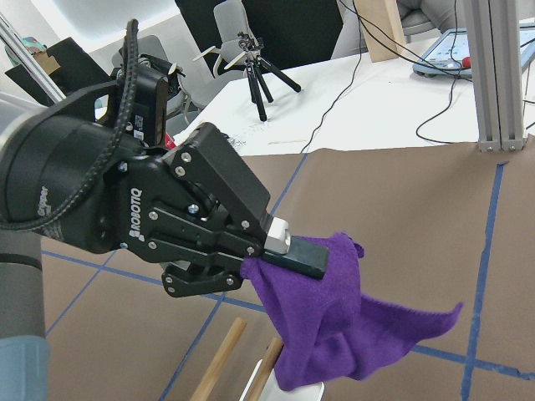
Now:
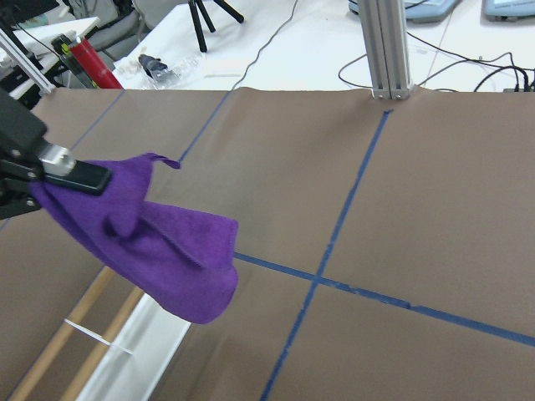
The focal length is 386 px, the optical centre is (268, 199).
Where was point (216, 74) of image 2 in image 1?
[281, 141]
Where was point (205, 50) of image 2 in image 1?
[265, 119]
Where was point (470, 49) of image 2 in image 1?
out of view
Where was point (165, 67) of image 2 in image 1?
[227, 136]
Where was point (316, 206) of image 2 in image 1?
[443, 272]
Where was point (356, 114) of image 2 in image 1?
[464, 169]
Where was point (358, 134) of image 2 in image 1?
[472, 190]
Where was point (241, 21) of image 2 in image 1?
[298, 90]
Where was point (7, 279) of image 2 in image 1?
[81, 363]
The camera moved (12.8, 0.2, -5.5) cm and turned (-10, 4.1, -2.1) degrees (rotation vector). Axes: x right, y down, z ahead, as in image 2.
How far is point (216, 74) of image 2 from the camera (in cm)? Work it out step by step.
Same point in image 1: (281, 141)
Lens distortion: small
With the camera's turn undone = (281, 141) rotated by (10, -4.1, 2.1) degrees = (257, 70)
Disparity in x = 257 − 216 = 41 px
Pixels from centre = 257 − 268 = -11 px
Depth = (focal length × move right − pixels from centre × move ahead) / disparity = (386 × 12.8 − (-11) × (-5.5)) / 41 = (4940.8 − 60.5) / 41 = 4880.3 / 41 = 119.0 cm
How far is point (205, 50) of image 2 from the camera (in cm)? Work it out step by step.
Same point in image 1: (265, 119)
Lens distortion: small
With the camera's turn undone = (265, 119) rotated by (10, -4.1, 2.1) degrees = (241, 44)
Disparity in x = 241 − 205 = 36 px
Pixels from centre = 241 − 268 = -27 px
Depth = (focal length × move right − pixels from centre × move ahead) / disparity = (386 × 12.8 − (-27) × (-5.5)) / 36 = (4940.8 − 148.5) / 36 = 4792.3 / 36 = 133.1 cm
